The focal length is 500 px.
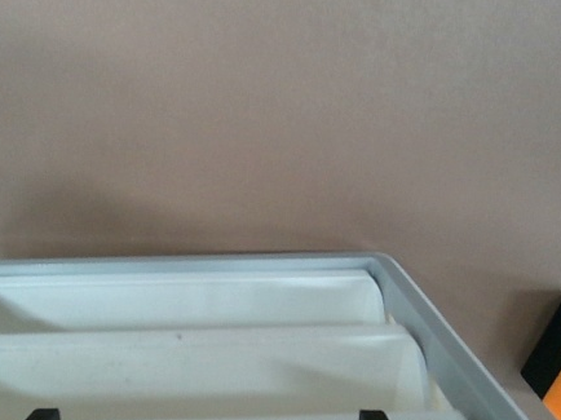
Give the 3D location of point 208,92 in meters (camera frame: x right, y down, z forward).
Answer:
(-0.042, -0.068, 0.297)

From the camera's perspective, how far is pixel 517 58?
0.31 m

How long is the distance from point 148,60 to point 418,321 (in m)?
0.21

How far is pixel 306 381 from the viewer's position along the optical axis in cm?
25.4

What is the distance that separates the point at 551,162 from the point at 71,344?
0.30 meters

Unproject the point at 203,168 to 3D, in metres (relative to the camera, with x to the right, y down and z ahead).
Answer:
(-0.048, -0.025, 0.311)

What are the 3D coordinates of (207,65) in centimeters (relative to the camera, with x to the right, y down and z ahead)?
(-4.2, -8.3, 29.2)

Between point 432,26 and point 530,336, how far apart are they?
23.0cm

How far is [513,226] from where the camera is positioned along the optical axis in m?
0.34

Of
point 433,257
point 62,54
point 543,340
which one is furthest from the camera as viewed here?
point 543,340

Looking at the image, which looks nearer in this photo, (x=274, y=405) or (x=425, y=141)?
(x=274, y=405)

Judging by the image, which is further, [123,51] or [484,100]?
[484,100]

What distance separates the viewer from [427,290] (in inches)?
13.81

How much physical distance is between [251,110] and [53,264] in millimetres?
156

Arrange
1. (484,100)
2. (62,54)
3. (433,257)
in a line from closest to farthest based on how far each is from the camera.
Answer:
(62,54), (484,100), (433,257)

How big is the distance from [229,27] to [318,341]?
0.586 ft

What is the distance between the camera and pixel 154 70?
0.952ft

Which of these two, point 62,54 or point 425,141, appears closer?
point 62,54

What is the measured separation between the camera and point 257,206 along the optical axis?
12.65 inches

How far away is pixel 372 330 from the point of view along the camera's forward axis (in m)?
0.26

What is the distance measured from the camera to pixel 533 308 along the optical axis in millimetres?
362

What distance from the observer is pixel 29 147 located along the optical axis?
0.975 ft

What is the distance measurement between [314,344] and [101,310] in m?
0.14
